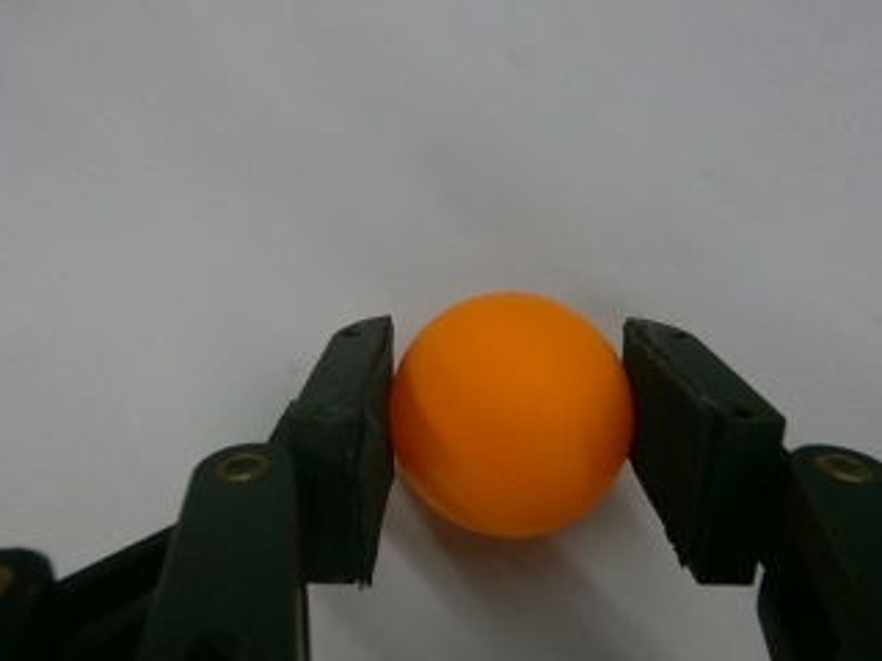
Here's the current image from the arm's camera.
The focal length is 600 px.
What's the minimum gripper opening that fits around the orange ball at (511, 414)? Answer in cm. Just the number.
3
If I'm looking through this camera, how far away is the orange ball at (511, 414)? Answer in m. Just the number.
0.07
